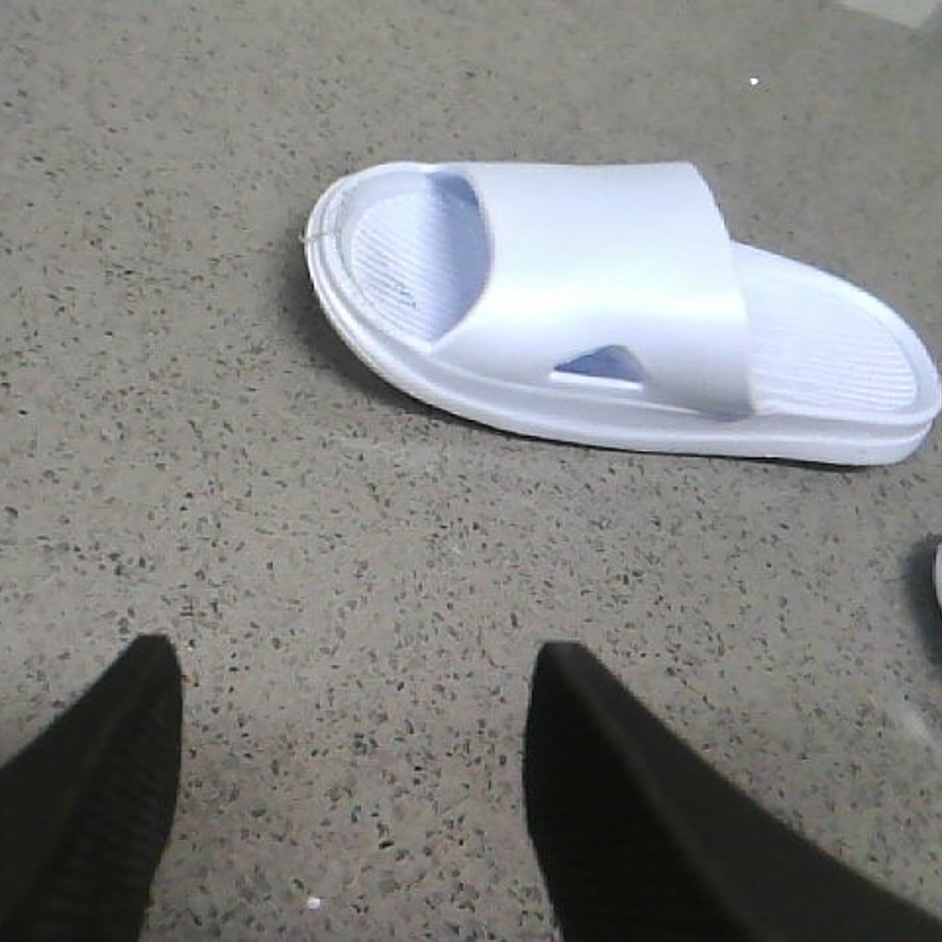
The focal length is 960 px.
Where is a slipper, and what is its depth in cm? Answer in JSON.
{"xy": [583, 305], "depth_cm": 27.0}
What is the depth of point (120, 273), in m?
0.281
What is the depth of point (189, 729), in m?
0.219
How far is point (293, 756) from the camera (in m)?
0.224
